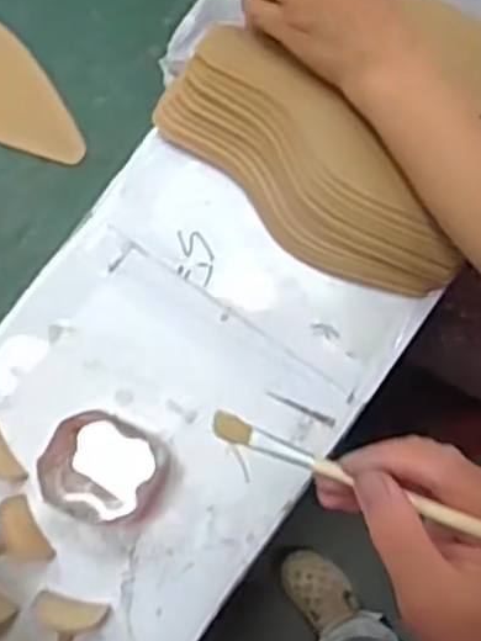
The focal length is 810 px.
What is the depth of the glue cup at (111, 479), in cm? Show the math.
Opposite edges: (48, 441), (160, 497)
True span ≈ 8.2 cm
Span in pixels = √((160 - 48)² + (497 - 441)²) = 125 px
Depth = focal length · true span / span in pixels = 810 · 8.2 / 125 = 53.1 cm
